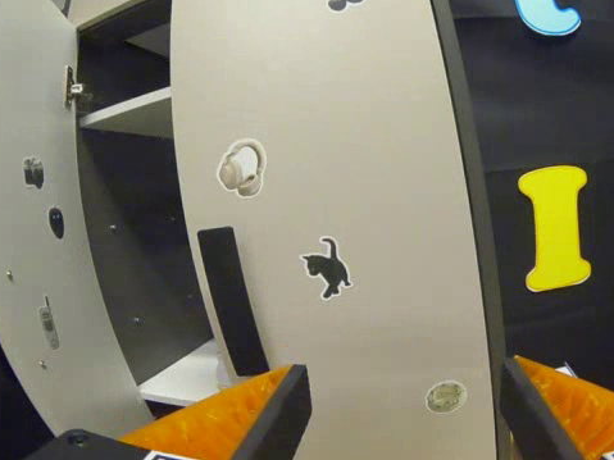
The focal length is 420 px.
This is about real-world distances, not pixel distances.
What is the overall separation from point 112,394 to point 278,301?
32.6 cm

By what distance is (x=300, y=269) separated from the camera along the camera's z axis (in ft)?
1.33

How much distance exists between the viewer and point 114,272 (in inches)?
22.62

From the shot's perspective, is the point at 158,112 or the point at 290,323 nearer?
the point at 290,323

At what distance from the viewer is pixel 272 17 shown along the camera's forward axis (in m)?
0.38

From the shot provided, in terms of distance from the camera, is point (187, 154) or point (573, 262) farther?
point (573, 262)

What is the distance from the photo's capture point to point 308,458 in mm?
449

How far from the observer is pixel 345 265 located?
39.7 centimetres

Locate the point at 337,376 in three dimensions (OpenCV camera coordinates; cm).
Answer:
(2.6, 17.8, 41.7)

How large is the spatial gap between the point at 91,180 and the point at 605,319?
1182 millimetres

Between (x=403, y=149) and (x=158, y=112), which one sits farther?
(x=158, y=112)

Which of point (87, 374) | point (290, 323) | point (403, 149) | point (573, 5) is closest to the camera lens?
point (403, 149)

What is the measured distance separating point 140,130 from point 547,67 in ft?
3.03

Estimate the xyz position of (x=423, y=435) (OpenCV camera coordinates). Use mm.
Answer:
(119, 276, 412)

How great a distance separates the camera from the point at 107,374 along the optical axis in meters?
0.50

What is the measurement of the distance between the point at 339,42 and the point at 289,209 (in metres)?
0.19

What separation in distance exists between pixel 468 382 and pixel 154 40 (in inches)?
29.51

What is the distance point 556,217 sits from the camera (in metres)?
0.85

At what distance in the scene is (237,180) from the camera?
1.326ft

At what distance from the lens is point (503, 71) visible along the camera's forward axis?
83.4 centimetres

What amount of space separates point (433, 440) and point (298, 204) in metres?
0.34

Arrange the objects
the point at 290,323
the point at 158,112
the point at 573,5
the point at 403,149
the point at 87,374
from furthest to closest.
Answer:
the point at 573,5, the point at 158,112, the point at 87,374, the point at 290,323, the point at 403,149

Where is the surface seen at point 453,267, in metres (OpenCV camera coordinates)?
(0.139, 0.043, 0.379)
